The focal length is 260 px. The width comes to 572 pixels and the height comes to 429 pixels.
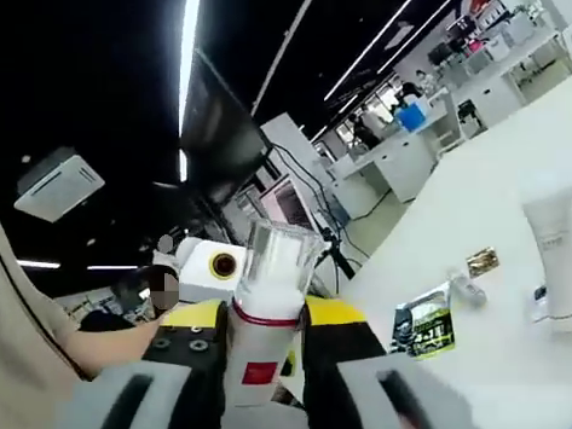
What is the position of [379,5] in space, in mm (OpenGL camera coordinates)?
(1688, 3415, -2980)

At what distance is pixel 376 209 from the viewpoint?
12.385 ft

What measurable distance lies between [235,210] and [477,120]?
466.0cm

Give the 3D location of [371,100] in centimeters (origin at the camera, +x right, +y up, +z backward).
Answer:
(193.0, 242.3, -494.9)

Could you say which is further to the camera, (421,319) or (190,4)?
(190,4)

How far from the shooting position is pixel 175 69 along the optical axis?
205.2cm

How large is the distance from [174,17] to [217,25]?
0.599 m

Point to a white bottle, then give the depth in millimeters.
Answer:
(263,317), 99 millimeters

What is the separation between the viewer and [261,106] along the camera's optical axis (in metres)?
4.410

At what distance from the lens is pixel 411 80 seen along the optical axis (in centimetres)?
437.5

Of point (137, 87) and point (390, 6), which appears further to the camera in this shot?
point (390, 6)

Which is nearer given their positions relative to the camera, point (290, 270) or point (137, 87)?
point (290, 270)

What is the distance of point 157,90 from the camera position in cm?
224.7

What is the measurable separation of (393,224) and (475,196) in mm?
2381

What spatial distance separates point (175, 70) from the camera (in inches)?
80.92

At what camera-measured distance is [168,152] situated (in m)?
3.490

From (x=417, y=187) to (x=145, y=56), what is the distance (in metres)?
3.235

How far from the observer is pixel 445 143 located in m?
2.128
